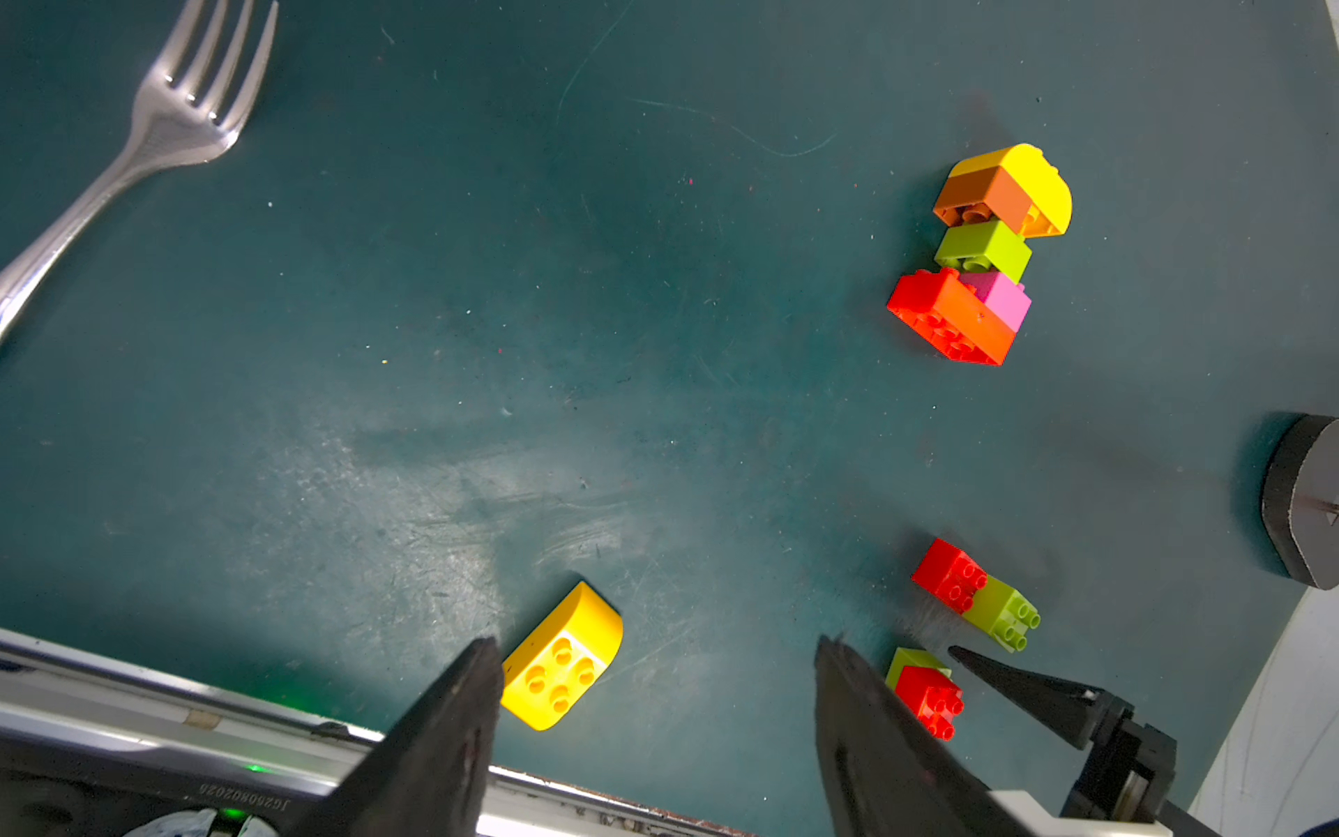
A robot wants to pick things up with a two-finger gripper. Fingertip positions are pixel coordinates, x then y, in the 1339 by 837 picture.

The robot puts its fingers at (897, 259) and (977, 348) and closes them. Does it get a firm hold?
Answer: Yes

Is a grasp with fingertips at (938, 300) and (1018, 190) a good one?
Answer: No

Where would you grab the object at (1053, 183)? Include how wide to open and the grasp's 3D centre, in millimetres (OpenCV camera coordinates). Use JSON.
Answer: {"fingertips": [[925, 248], [1027, 241]], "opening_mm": 79, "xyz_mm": [181, -86, 268]}

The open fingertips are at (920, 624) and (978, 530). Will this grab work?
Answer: Yes

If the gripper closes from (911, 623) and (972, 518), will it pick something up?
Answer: Yes

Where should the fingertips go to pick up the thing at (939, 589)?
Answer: [[934, 614], [976, 552]]

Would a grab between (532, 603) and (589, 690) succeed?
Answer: Yes

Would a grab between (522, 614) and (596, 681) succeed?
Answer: Yes

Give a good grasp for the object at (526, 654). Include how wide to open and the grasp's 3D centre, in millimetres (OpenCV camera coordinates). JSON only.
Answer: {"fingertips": [[486, 614], [614, 690]], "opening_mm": 79, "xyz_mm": [-53, 113, 227]}

